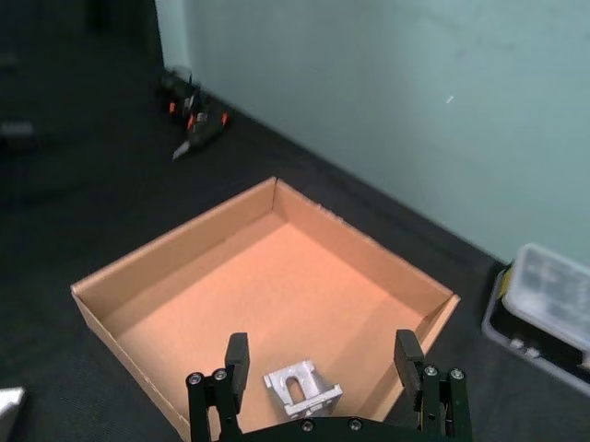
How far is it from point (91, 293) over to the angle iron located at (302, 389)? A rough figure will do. 16 cm.
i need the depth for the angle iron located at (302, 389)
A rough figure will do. 24 cm.
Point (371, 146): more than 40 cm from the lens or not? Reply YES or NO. YES.
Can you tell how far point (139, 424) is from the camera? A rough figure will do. 22 cm.
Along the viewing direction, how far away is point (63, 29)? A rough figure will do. 70 cm.
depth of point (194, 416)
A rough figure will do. 12 cm.
